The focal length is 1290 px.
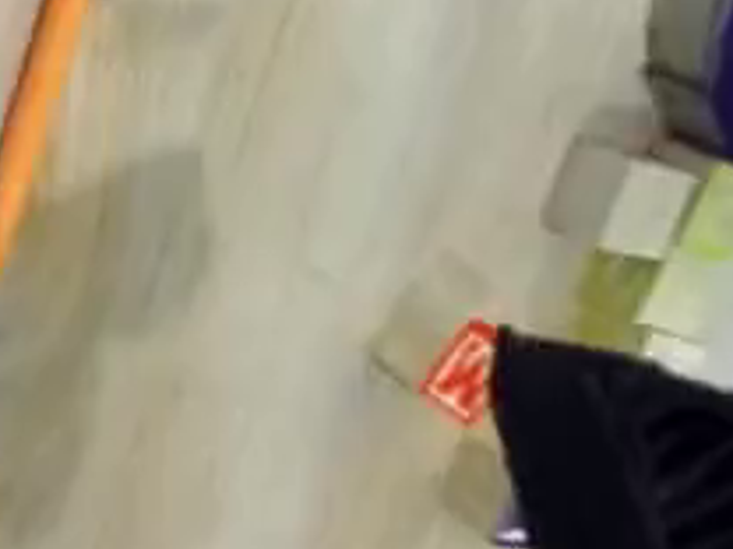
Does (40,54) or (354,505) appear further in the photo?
(354,505)

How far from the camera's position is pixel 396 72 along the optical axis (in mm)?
386

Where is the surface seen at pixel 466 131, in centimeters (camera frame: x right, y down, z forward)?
(3.0, -4.4, 40.9)

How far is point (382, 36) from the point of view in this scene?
0.379 meters

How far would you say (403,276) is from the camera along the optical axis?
1.367 feet

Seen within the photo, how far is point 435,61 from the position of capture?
39.3cm

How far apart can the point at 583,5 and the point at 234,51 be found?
12.2cm

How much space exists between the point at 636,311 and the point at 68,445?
19.3cm

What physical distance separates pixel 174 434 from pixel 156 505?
2.5 cm

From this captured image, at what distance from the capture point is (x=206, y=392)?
1.284 feet

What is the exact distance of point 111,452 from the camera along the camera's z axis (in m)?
0.380

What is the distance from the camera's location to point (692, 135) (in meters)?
0.441

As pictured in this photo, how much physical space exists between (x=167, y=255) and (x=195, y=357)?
3.6 centimetres

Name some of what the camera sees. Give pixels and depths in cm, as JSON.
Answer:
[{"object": "orange pen", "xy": [58, 1], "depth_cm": 31.4}]

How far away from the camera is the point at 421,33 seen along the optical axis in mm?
386

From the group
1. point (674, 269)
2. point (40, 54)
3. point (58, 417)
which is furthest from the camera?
point (674, 269)

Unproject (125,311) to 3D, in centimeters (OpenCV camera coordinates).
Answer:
(-7.0, 1.1, 36.5)
